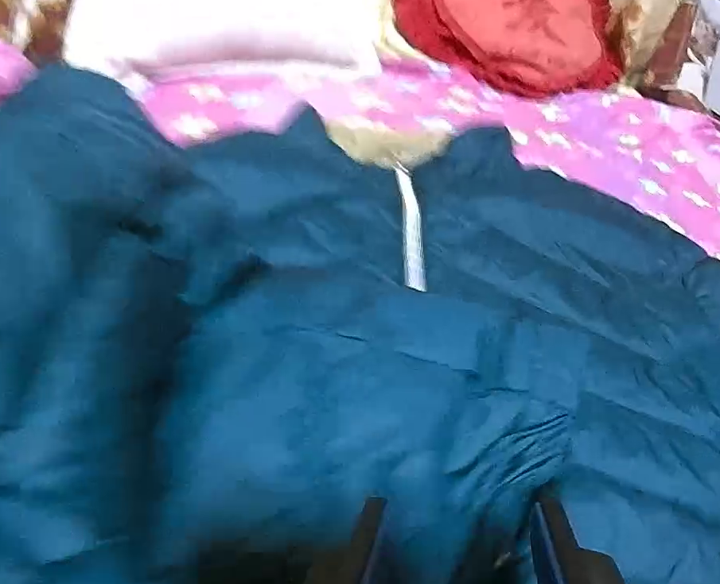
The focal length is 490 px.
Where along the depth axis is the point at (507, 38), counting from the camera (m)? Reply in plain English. Relative to the camera, the point at (507, 38) sits at a depth of 0.738 m.
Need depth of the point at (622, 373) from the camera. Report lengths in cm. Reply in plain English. Along the camera's viewing axis, the point at (622, 373) is 23.7 cm out.
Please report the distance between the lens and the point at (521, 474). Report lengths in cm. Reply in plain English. Measured from the camera, the point at (521, 474) is 17.3 cm away.
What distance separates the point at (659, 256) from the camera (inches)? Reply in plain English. The camera is separated from the point at (659, 256) by 12.8 in.
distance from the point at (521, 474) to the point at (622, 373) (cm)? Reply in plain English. Taking depth into account, the point at (521, 474) and the point at (622, 373) are 10.7 cm apart.
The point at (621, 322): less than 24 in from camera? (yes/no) yes
